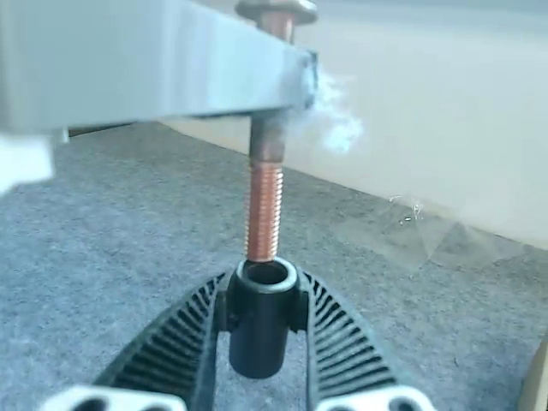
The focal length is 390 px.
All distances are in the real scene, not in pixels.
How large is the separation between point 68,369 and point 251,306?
213 mm

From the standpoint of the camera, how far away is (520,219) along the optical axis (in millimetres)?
428

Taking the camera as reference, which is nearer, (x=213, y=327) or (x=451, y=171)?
(x=213, y=327)

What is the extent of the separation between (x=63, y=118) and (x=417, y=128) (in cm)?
45.9

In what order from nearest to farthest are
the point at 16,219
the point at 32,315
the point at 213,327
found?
the point at 213,327 < the point at 32,315 < the point at 16,219

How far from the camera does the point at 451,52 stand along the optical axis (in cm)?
41.3

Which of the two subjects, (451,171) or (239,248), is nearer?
(239,248)

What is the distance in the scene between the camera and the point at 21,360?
0.854 feet

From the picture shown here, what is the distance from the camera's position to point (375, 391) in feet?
0.251

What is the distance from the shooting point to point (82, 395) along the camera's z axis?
0.068 metres

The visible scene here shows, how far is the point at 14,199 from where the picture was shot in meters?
0.467

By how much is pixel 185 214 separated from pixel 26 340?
20.8cm

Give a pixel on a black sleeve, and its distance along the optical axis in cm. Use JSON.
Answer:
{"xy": [258, 319], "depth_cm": 11.2}

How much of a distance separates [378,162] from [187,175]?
26.7 cm

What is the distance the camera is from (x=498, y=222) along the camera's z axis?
0.443 metres

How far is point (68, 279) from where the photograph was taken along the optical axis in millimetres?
339

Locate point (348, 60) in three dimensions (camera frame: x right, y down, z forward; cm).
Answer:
(8.0, -18.3, 48.6)

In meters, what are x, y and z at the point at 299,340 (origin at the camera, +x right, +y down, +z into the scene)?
(0.011, 0.100, 0.288)
